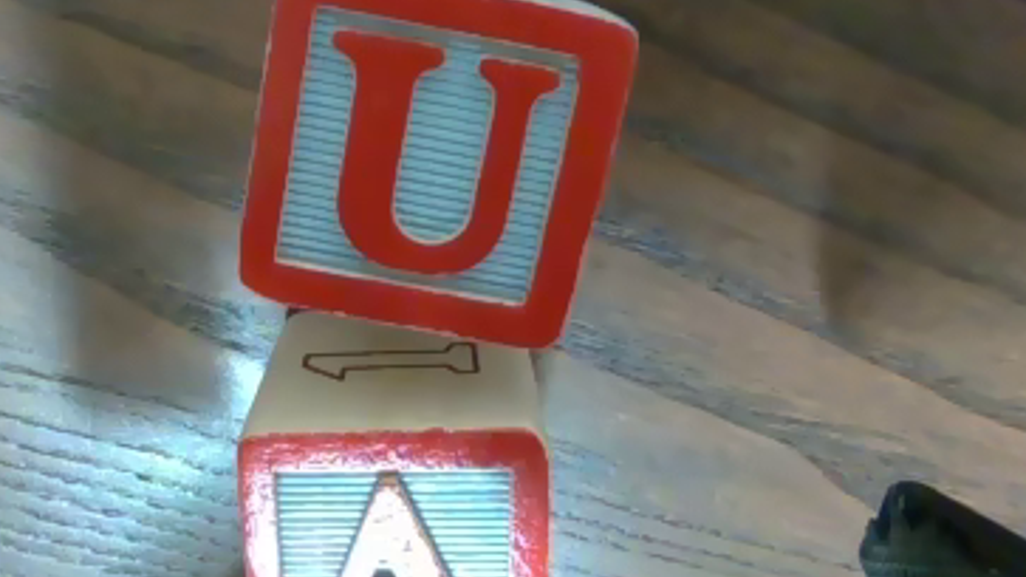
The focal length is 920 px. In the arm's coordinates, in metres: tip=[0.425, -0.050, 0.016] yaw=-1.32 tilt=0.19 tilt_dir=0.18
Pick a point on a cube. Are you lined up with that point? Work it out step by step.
Cube: at (391, 558)
Spot straight below the gripper: (411, 538)
Gap right in the picture ≈ -0.002 m
Gap up in the picture ≈ 0.001 m
Picture right, in the arm's axes = (cos(yaw), sin(yaw)) = (cos(-1.32), sin(-1.32)) = (0.248, -0.969)
Picture up, in the arm's axes = (-sin(yaw), cos(yaw)) = (0.969, 0.248)
Move = gap right · picture right + gap up · picture up = -0.002 · (0.248, -0.969) + 0.001 · (0.969, 0.248) = (0.000, 0.002) m
Goal = tip + move = (0.425, -0.050) + (0.000, 0.002) = (0.425, -0.048) m
Distance to move = √(0.000² + 0.002²) = 0.002 m
Lined up (within 0.02 m)? 0.002 < 0.02, so yes
